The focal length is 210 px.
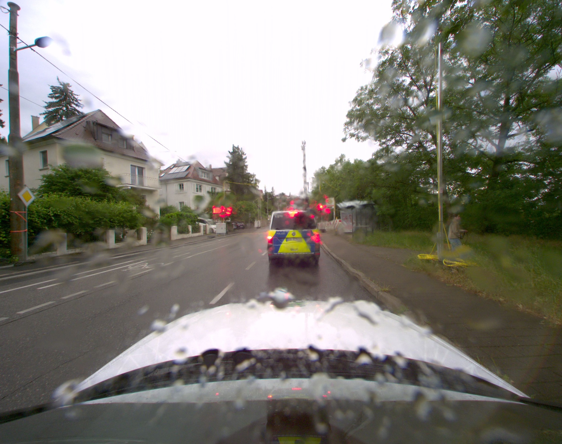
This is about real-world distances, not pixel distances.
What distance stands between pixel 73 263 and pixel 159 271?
4256 mm

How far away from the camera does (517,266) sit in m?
4.29

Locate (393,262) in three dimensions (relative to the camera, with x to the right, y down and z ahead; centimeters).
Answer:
(346, 131, 669)

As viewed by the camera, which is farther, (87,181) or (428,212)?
(428,212)

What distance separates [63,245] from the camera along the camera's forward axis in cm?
939

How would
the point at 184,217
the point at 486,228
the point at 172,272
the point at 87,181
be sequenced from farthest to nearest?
the point at 184,217, the point at 87,181, the point at 486,228, the point at 172,272

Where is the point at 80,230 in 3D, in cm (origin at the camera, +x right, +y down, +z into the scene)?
(-979, 47, 1009)

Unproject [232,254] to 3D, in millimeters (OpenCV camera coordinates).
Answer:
(-2526, 1600, 10202)

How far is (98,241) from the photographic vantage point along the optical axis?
37.9 ft

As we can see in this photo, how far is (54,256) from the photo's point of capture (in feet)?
29.7

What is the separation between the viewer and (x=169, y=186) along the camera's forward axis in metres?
35.7

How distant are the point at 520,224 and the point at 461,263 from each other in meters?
11.0

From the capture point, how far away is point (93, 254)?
9.76 m

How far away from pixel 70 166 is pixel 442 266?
67.3 ft

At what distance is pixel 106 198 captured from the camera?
14.4 meters

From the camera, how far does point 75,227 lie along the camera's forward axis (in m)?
9.95

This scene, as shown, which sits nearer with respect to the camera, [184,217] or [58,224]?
[58,224]

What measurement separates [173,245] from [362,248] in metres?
12.0

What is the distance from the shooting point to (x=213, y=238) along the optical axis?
64.7ft

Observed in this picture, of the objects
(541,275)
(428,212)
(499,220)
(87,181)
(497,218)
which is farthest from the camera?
(428,212)

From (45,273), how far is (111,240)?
5.80 metres

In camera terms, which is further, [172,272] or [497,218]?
[497,218]

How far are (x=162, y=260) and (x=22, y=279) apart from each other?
3.47 metres
